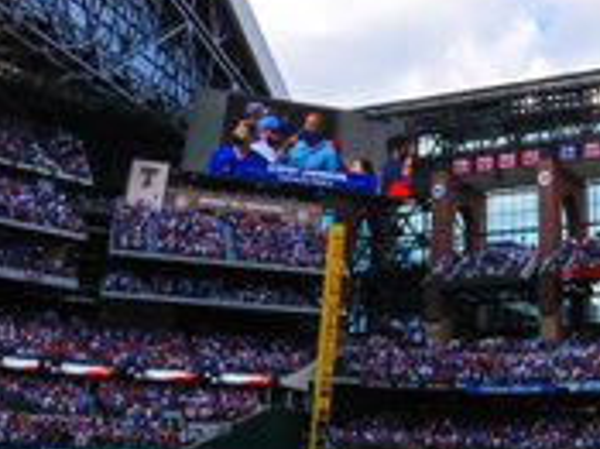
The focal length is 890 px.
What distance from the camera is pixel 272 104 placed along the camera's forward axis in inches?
2149

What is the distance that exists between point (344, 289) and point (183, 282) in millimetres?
9935

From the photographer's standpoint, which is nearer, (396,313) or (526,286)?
(526,286)

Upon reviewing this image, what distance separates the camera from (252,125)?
53.2 meters

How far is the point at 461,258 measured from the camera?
51.2m

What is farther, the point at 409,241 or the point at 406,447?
the point at 409,241

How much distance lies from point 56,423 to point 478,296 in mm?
23927

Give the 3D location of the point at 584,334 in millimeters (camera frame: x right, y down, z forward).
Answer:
(16769, 6508, 50121)

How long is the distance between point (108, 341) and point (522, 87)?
26.5 meters

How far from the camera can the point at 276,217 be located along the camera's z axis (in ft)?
187

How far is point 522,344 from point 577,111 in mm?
14244

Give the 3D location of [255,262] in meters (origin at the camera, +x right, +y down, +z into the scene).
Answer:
(-2.15, 2.19, 52.82)

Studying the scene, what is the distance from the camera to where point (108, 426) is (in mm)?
41901

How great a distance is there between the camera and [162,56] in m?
54.9

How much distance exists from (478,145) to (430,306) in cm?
1124

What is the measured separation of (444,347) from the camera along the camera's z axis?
47773mm

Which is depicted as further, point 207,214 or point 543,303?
point 207,214

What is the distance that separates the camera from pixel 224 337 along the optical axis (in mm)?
52943

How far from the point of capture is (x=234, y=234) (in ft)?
178

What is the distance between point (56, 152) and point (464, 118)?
946 inches

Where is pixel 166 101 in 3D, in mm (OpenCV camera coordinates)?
(-7126, -7053, 54258)
